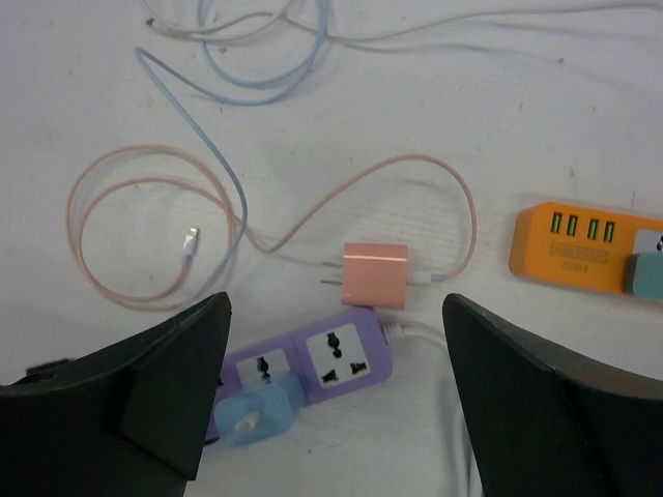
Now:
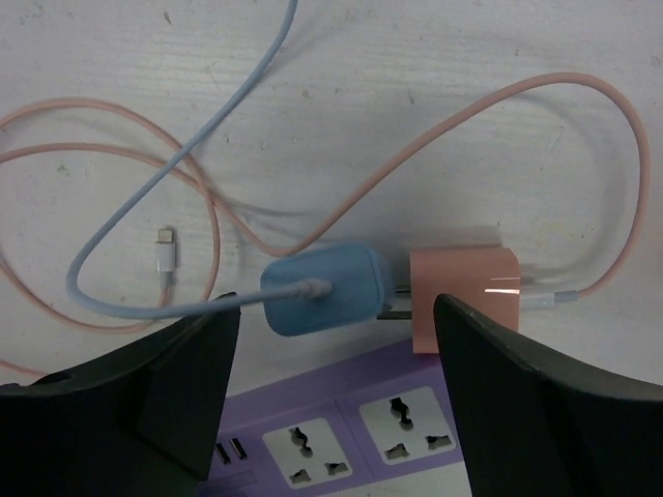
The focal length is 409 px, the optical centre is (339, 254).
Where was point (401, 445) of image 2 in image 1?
[333, 371]
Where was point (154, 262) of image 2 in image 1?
[180, 249]
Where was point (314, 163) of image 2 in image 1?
[293, 191]
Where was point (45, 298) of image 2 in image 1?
[94, 274]
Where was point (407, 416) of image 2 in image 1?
[338, 347]
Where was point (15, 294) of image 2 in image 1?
[73, 271]
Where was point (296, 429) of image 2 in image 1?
[262, 358]
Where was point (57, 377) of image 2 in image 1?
on the gripper
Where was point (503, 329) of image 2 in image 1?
on the gripper
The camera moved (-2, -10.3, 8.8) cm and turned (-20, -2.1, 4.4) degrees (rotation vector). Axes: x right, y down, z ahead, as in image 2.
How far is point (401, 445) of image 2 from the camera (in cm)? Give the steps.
In image 1: (333, 371)
Lens distortion: small
With the camera's turn undone = (333, 371) rotated by (20, 2.1, -4.4) degrees = (351, 225)
Disparity in y = 225 - 445 = -220 px
Pixels from centre = 225 - 254 = -29 px
Depth = (focal length * move down - pixels from centre * move ahead) / disparity = (409 * (-10.3) - (-29) * 8.8) / (-220) = (-4212.7 - (-255.2)) / (-220) = -3957.5 / (-220) = 18.0 cm
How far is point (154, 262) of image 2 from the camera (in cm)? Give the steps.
In image 1: (180, 249)
Lens distortion: small
With the camera's turn undone = (180, 249) rotated by (20, 2.1, -4.4) degrees = (182, 114)
Disparity in y = 114 - 262 = -148 px
Pixels from centre = 114 - 254 = -140 px
Depth = (focal length * move down - pixels from centre * move ahead) / disparity = (409 * (-10.3) - (-140) * 8.8) / (-148) = (-4212.7 - (-1232)) / (-148) = -2980.7 / (-148) = 20.1 cm
